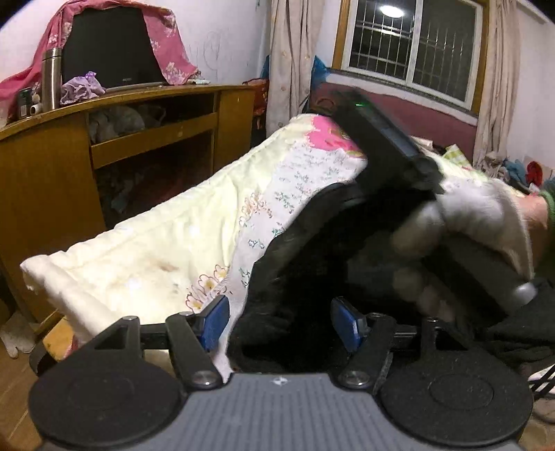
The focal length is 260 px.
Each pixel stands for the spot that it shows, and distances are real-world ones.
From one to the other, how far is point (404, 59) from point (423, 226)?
8.353ft

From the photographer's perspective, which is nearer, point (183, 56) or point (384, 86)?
point (183, 56)

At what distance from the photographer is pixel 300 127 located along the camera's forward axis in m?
0.912

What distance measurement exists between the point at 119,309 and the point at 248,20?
2369 millimetres

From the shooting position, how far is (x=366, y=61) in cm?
187.0

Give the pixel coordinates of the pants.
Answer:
(295,277)

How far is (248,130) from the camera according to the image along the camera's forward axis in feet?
4.262

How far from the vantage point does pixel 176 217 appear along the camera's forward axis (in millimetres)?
286

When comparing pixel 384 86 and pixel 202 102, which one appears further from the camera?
pixel 384 86

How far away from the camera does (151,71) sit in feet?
2.885

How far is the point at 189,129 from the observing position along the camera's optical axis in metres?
0.863

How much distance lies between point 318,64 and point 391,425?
240.7 cm

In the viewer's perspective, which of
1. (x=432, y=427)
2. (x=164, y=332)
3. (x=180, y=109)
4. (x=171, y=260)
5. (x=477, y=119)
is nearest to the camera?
(x=432, y=427)

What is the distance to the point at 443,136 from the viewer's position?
1.753 m

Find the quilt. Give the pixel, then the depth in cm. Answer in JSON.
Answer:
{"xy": [173, 249], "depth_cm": 23.7}

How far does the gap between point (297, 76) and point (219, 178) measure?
1.886 metres

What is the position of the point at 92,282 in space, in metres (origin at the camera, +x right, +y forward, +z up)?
(-0.131, 0.146, -0.030)

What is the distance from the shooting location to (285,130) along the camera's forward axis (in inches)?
34.14

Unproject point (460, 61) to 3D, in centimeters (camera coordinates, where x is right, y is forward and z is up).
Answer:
(170.6, 150.7, 165.7)
